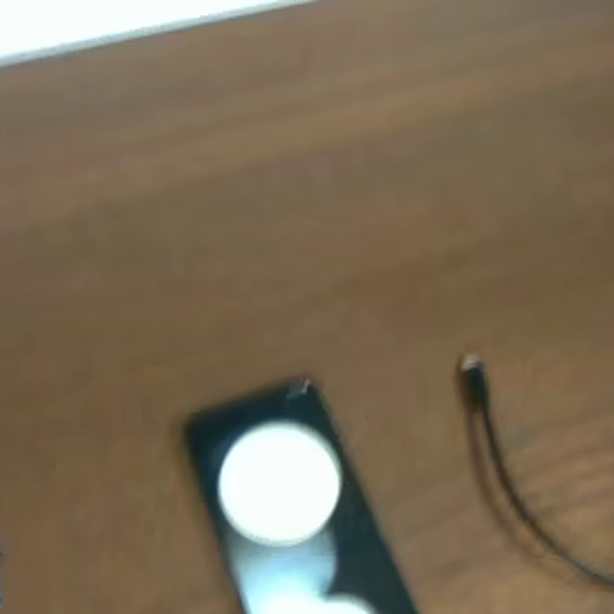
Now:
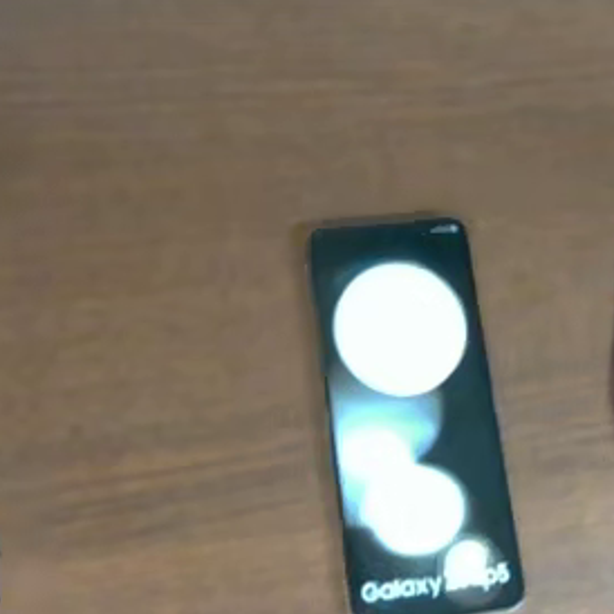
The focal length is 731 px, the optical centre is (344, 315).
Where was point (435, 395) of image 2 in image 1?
[325, 534]
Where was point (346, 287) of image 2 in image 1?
[224, 461]
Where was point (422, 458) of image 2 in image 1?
[327, 592]
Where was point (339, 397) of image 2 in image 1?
[238, 560]
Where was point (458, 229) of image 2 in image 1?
[309, 389]
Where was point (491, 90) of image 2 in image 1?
[313, 272]
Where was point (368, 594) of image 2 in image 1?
out of view
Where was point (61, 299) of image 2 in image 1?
out of view
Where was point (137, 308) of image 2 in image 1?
[38, 529]
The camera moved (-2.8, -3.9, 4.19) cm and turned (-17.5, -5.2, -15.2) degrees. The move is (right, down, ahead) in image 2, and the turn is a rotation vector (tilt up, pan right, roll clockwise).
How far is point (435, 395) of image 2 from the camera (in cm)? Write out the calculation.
In image 1: (325, 534)
Lens distortion: small
Corrected for the turn = (325, 534) rotated by (17.5, 5.2, 15.2) degrees = (365, 303)
Shift in y = 303 - 395 = -92 px
Pixels from centre = 303 - 315 = -12 px
Depth = (focal length * move down - pixels from centre * move ahead) / shift = (731 * (-3.9) - (-12) * 4.19) / (-92) = (-2850.9 - (-50.28)) / (-92) = -2800.62 / (-92) = 30.4 cm
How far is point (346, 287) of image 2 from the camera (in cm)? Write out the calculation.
In image 1: (224, 461)
Lens distortion: small
Corrected for the turn = (224, 461) rotated by (17.5, 5.2, 15.2) degrees = (288, 210)
Shift in y = 210 - 287 = -77 px
Pixels from centre = 210 - 315 = -105 px
Depth = (focal length * move down - pixels from centre * move ahead) / shift = (731 * (-3.9) - (-105) * 4.19) / (-77) = (-2850.9 - (-439.95)) / (-77) = -2410.95 / (-77) = 31.3 cm
